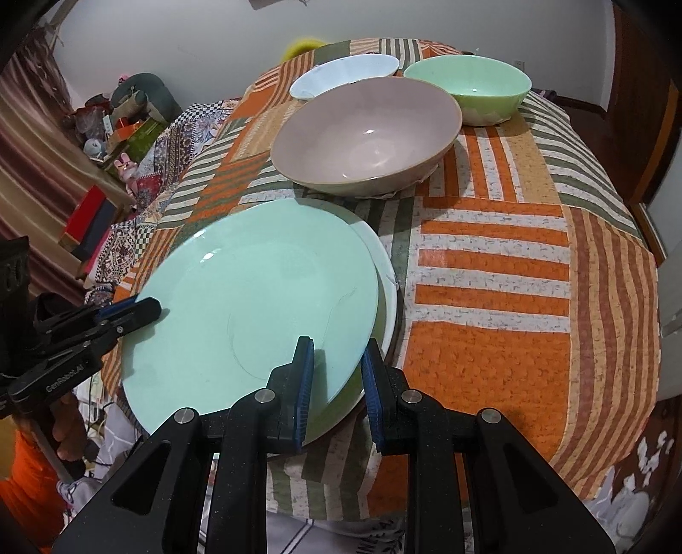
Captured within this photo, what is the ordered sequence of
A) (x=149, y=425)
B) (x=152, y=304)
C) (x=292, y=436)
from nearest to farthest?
(x=292, y=436) < (x=149, y=425) < (x=152, y=304)

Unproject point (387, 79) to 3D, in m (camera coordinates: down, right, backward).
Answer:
(-0.198, 0.052, -0.195)

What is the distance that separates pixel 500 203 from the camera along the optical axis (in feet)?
0.54

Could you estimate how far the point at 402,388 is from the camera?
8.4 centimetres

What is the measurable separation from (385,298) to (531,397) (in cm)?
11.0

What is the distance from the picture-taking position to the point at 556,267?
0.436 ft

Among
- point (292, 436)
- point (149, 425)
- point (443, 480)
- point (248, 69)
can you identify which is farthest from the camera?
point (248, 69)

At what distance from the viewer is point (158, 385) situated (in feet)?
0.44

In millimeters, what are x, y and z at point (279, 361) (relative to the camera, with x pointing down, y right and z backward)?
(42, -29, -137)

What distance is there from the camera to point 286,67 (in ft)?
1.96

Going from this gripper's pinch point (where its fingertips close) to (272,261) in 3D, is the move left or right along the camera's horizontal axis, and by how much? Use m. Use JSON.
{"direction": "left", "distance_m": 0.041}

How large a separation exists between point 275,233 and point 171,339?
10.5 centimetres

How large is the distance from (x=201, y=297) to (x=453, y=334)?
170 millimetres

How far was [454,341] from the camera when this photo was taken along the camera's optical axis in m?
0.14

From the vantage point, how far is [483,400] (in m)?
0.12

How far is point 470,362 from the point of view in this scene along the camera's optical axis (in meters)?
0.14

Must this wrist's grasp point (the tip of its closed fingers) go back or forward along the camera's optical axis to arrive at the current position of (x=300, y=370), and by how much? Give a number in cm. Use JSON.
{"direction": "back", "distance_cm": 3.5}

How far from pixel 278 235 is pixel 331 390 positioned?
0.355 ft

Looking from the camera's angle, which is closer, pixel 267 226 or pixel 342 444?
pixel 342 444

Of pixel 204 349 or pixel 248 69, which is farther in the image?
pixel 248 69

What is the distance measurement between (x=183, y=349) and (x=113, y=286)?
746 millimetres

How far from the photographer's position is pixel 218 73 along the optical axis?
110.9 centimetres

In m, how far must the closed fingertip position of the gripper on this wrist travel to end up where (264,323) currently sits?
0.05

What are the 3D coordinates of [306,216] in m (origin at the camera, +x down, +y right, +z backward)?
(-0.045, -0.018, -0.173)

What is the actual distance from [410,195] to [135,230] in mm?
820

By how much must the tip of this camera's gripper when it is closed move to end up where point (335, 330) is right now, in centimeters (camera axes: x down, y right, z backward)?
(-1.2, 0.0, -0.4)

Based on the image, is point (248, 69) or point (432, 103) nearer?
point (432, 103)
